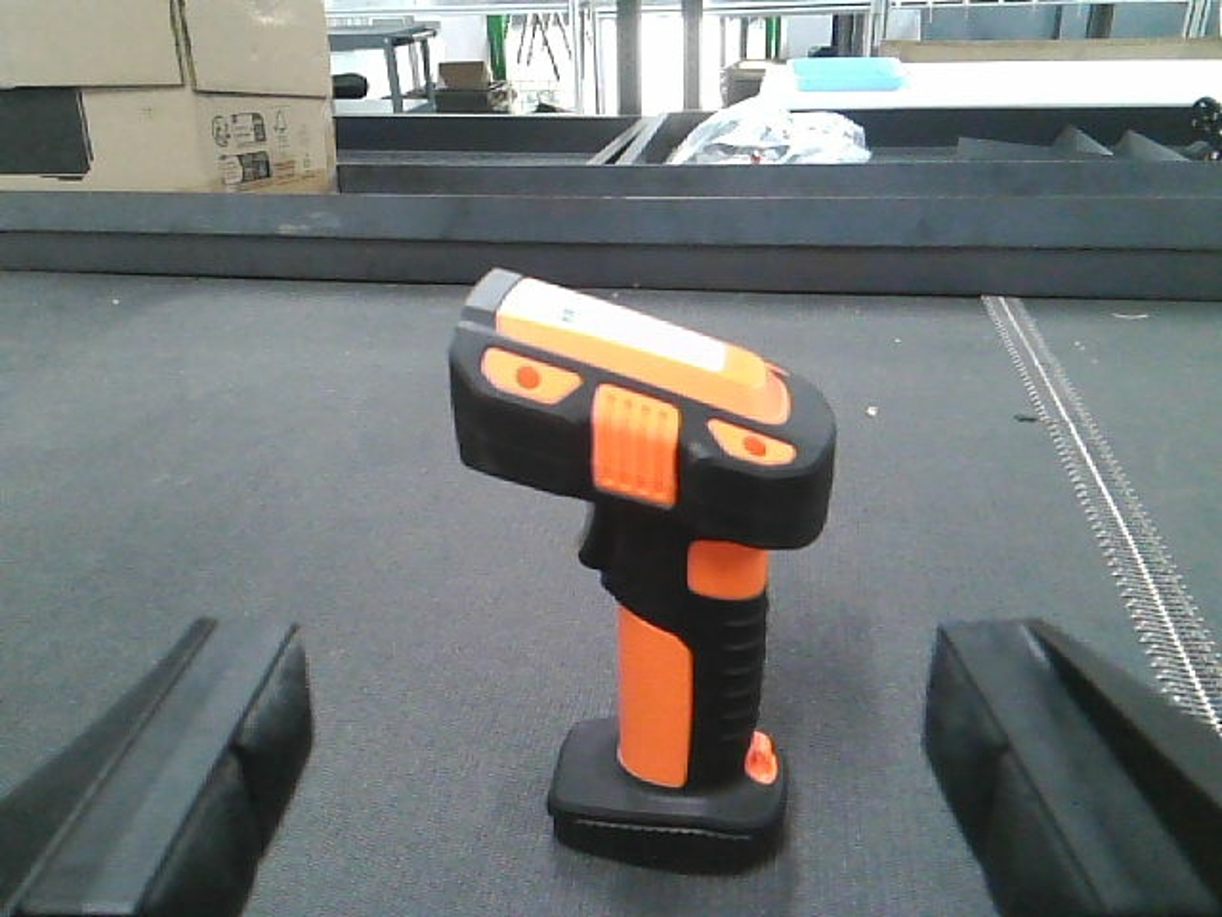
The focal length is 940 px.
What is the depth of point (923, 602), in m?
0.430
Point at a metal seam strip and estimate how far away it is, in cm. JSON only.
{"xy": [1177, 640], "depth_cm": 40.0}
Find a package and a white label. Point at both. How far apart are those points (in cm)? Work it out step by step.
Package: at (128, 94), depth ≈ 84.7 cm
White label: at (541, 304), depth ≈ 25.2 cm
Offset in the image plane ≈ 48.9 cm
Depth offset = 84.7 - 25.2 = 59.5 cm
Total distance = sqrt(offset in the image plane^2 + depth offset^2) = sqrt(48.9^2 + 59.5^2) = 77.0 cm
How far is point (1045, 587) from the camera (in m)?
0.435
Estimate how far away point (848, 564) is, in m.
0.457
